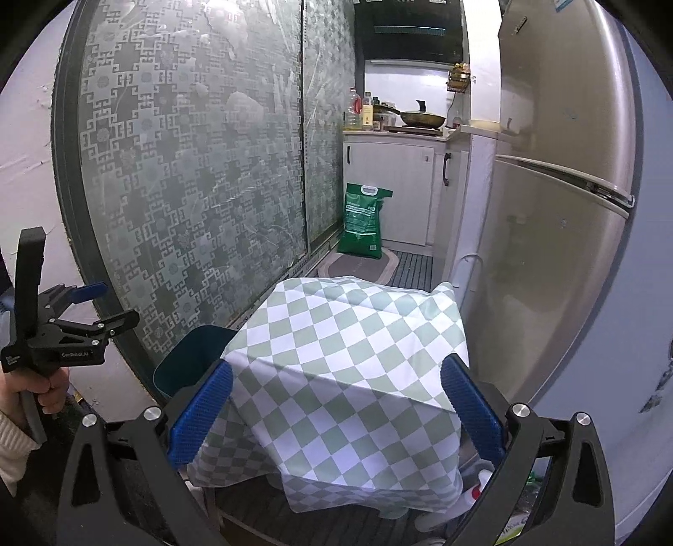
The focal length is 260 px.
**How much more remote from the camera is the spot at pixel (380, 187) than the spot at pixel (188, 221) (inches)? Leave out the unit.**
34.5

**the depth at the spot at pixel (361, 326) (inches)? Leave out the unit.**
13.1

**Work out how far the spot at pixel (188, 221) is from the spot at pixel (347, 215). Give it in inches. Leave out the unit.**
41.4

**Report the depth value at the spot at pixel (358, 129). Give it in inches. Leave out the unit.**
52.6

**What distance is the spot at pixel (532, 273) from the camera at (inches)? Leave out the unit.**
9.1

